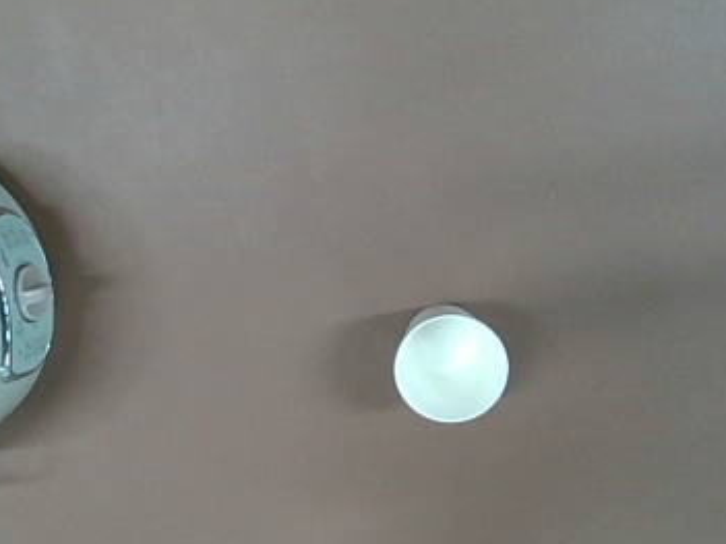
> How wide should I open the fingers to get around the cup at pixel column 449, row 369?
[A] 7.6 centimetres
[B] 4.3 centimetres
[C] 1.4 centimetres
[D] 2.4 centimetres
[A]
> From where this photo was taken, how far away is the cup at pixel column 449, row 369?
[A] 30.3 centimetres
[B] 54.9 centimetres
[B]
